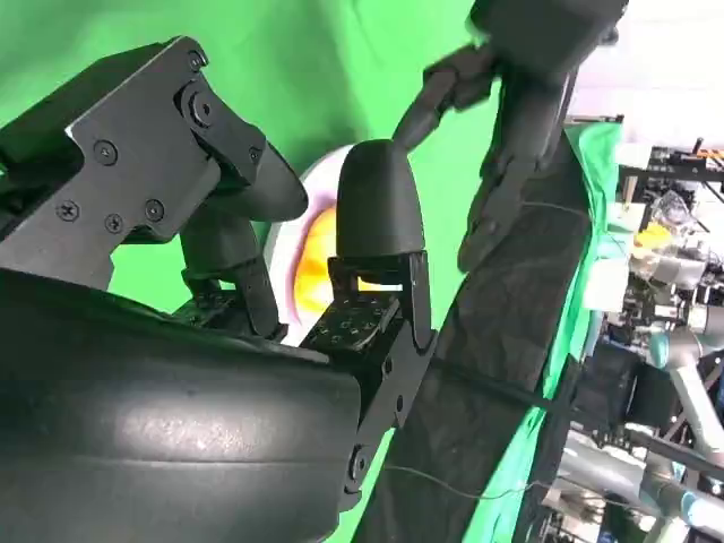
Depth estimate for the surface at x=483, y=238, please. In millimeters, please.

The depth is 233mm.

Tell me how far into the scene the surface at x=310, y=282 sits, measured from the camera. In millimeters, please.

Looks like 296mm.

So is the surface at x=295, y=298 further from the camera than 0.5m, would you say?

nope

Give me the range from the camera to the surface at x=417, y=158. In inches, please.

16.6in, roughly.

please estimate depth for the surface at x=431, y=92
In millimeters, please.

237mm.

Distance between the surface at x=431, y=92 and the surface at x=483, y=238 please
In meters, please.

roughly 0.083m

